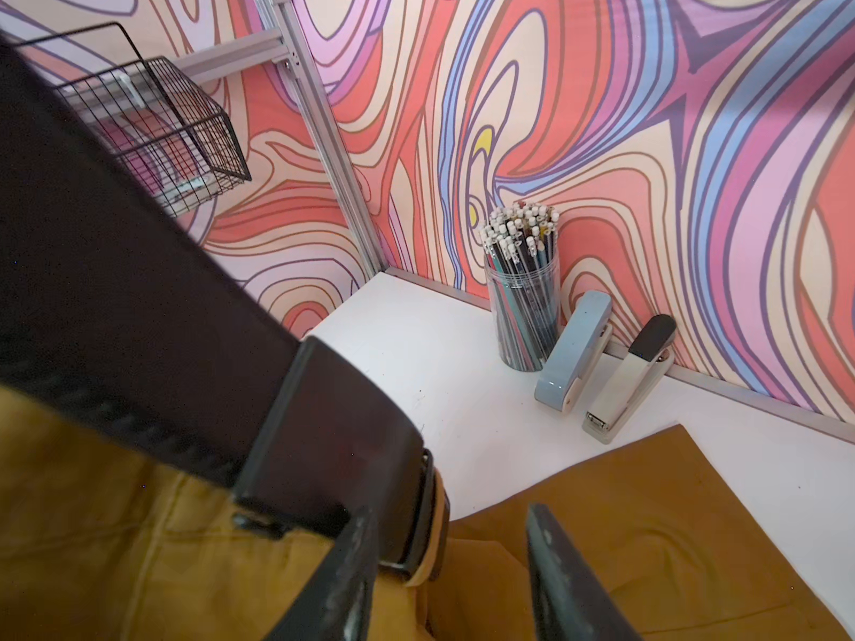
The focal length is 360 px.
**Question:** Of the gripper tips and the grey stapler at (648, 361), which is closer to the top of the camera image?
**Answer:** the grey stapler at (648, 361)

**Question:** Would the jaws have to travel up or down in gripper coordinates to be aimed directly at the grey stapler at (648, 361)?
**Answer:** down

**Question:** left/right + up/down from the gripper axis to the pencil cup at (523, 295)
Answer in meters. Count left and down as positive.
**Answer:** -0.074, 0.068

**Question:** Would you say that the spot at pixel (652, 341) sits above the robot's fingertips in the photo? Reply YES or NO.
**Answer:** YES

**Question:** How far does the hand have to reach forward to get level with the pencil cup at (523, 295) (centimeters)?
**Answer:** 31.0

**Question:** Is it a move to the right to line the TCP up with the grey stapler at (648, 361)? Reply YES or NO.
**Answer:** YES

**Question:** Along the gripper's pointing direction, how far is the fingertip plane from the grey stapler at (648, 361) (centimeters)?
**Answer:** 27.2

